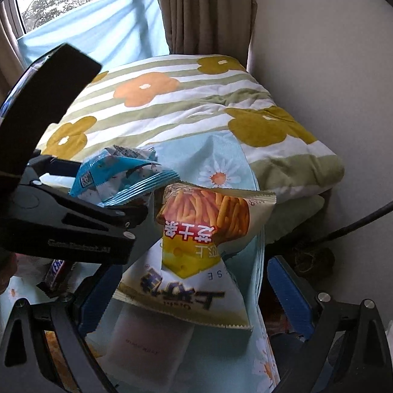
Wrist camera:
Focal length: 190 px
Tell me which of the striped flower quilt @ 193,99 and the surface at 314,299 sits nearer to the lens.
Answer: The surface at 314,299.
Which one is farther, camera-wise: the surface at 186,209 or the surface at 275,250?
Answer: The surface at 275,250.
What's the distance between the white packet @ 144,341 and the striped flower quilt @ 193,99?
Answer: 26.9 in.
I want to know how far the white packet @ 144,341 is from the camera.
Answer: 4.5 in.
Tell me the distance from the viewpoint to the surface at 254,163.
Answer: 15.4 in.
